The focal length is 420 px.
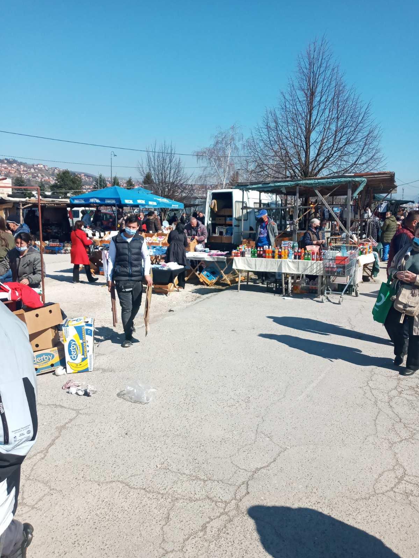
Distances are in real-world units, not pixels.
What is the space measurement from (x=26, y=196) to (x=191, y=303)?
20.8 metres

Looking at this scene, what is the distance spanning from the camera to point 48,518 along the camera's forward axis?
111 inches

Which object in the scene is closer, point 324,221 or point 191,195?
point 324,221

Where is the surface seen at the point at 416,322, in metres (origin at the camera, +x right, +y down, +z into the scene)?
(2.47, 0.52, 4.96)

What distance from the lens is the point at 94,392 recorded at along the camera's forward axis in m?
4.76

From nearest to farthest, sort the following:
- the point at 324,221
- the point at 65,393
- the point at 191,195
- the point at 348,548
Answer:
1. the point at 348,548
2. the point at 65,393
3. the point at 324,221
4. the point at 191,195

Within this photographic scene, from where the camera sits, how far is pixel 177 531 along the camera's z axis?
2712 mm

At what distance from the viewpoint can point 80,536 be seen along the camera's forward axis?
2.67 meters

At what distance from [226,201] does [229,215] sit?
1.90ft

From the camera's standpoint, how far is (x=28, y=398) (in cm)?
172

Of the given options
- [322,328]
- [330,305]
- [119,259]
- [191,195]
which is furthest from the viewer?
[191,195]

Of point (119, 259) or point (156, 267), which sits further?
point (156, 267)

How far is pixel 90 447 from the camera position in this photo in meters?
3.66

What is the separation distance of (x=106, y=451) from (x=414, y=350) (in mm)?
3915

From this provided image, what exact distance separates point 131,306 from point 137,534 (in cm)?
384

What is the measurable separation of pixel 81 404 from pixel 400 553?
10.6ft

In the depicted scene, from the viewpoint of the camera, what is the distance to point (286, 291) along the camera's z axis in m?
10.9

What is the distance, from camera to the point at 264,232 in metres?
12.0

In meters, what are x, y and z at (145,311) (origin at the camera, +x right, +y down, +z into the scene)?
(-1.09, 0.55, 7.04)

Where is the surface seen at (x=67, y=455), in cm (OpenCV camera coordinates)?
(-121, 151, 355)

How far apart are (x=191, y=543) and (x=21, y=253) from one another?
513cm

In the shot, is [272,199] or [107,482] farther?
[272,199]

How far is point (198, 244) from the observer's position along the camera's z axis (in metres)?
13.8
